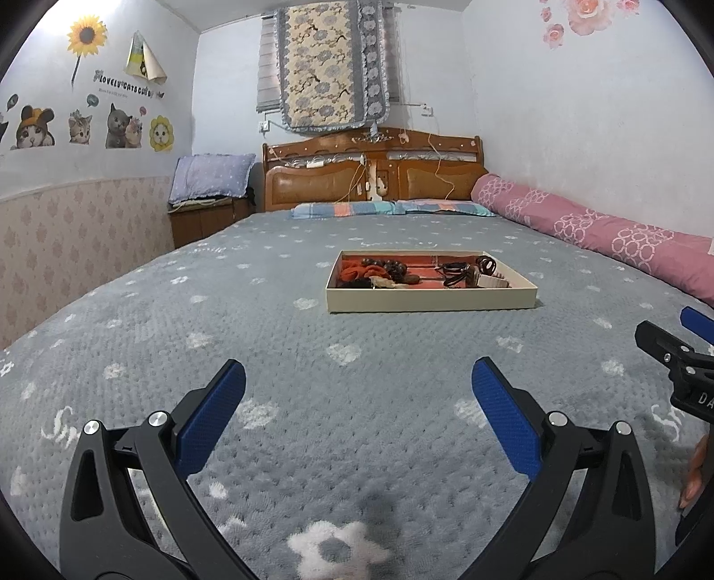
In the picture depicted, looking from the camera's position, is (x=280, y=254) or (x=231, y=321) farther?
(x=280, y=254)

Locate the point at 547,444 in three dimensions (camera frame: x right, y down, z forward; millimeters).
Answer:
(54, 45, 54)

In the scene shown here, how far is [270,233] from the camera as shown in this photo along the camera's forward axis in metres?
1.127

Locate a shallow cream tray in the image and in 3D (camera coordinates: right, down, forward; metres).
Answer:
[431,302], at (0.105, 0.026, 0.381)

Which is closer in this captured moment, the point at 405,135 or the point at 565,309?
the point at 565,309

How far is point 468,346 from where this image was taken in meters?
0.300

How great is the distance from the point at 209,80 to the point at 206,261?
227.7 centimetres

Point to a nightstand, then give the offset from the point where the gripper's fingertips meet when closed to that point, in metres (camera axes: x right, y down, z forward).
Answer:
(205, 219), offset (-1.102, -0.509, 1.630)

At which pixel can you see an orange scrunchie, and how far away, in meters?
[355,270], 0.466 meters

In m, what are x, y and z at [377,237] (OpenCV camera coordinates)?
(0.071, -0.160, 0.938)

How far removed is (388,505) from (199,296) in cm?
45.8

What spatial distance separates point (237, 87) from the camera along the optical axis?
180.1 cm

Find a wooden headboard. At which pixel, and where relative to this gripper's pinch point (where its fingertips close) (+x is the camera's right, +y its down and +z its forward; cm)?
(375, 176), offset (13.8, -84.0, 183.1)

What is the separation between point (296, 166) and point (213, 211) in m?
0.736

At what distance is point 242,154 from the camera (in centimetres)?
200.7

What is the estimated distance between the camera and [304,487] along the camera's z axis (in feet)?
0.459

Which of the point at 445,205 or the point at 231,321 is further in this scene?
the point at 445,205

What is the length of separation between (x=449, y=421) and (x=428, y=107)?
2.377 metres

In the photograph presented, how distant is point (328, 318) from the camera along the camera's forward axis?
38.0 cm

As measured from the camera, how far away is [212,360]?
272 millimetres

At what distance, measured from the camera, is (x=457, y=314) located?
377mm
